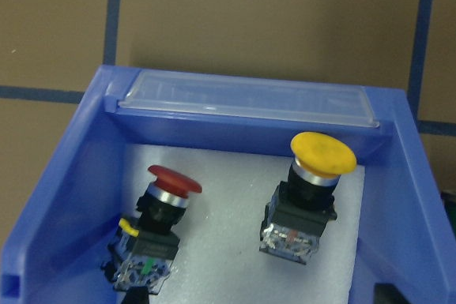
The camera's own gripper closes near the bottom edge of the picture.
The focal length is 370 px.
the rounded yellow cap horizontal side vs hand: Right
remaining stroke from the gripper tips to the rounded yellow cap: 4.5cm
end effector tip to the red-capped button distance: 9.5cm
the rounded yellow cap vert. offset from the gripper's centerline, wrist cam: 5.7cm up
